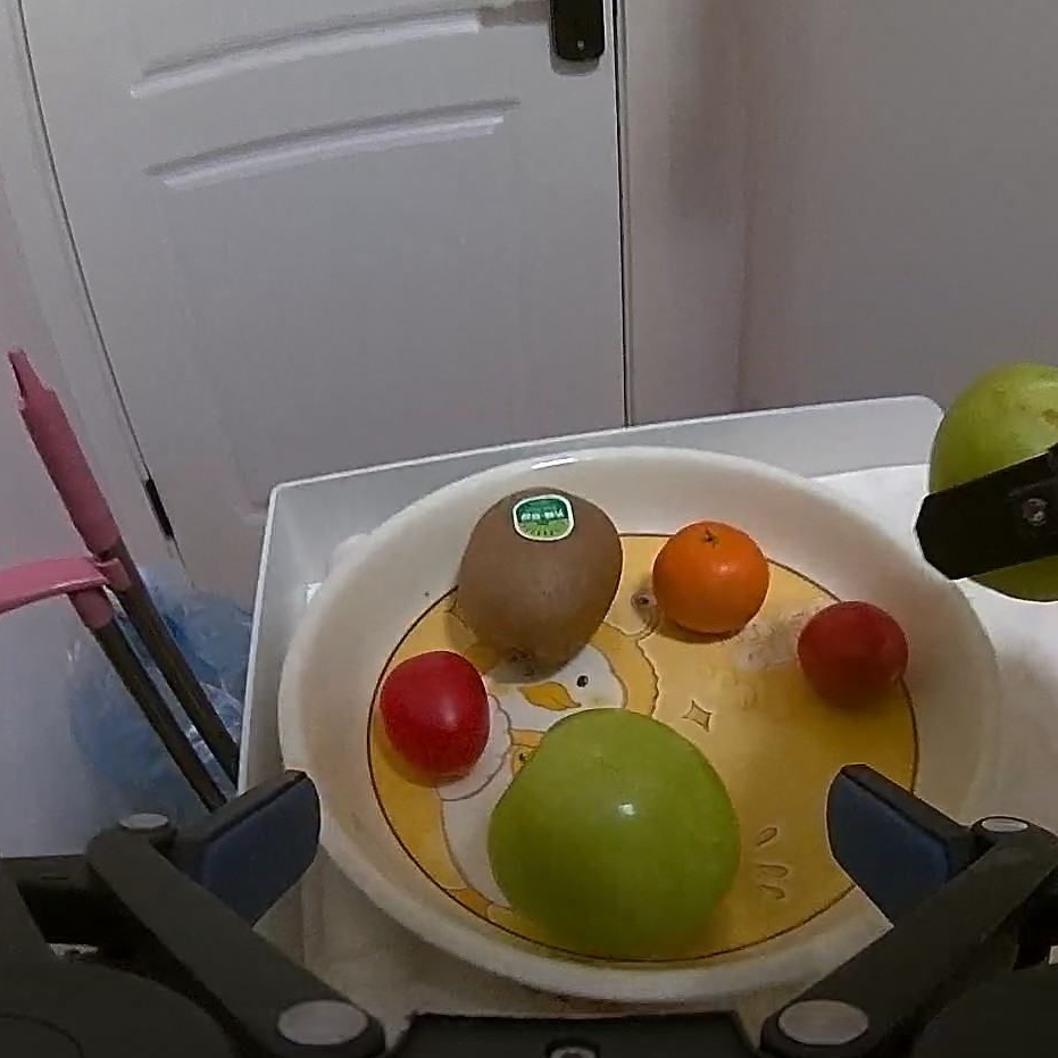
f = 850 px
(1) Would a 2 centimetres gap between the fingers be too small for the kiwi?
1) No 2) Yes
Solution: 2
(2) Is the kiwi sitting left or right of the white plate @ 809,530 in the photo?
1) right 2) left
Solution: 2
